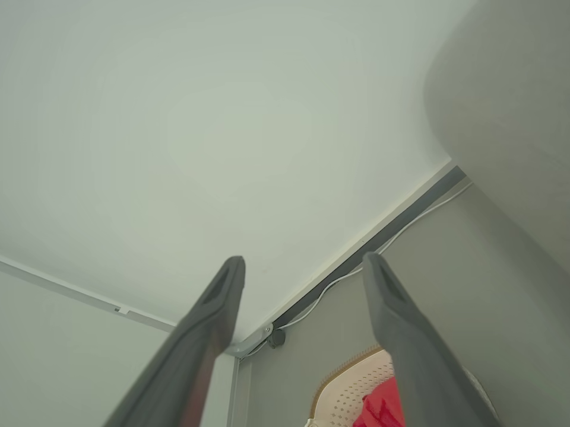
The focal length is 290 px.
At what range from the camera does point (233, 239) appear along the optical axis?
821mm

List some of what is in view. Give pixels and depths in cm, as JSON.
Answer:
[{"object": "basket", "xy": [345, 385], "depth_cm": 52.4}, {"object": "clothing", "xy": [381, 410], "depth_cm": 46.5}]

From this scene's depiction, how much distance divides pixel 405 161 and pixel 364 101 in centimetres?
18.3

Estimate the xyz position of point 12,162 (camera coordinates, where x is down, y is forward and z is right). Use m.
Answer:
(-0.114, 0.671, -0.605)

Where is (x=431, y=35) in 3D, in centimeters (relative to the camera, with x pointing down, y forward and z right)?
(-33.8, 55.9, 27.8)

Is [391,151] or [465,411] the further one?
[391,151]

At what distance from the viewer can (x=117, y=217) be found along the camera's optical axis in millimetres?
766

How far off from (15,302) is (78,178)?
397 mm

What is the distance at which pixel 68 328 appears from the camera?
80.3 cm

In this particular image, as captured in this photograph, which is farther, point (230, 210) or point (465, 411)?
point (230, 210)

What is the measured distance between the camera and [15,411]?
616mm

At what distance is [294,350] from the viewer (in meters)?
0.913

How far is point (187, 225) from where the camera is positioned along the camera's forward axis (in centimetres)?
78.9

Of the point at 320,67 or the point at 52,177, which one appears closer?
the point at 320,67

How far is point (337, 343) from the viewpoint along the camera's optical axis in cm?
76.7

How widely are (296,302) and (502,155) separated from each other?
804mm

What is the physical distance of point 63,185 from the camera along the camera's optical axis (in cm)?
70.8

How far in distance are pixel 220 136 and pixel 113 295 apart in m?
0.641
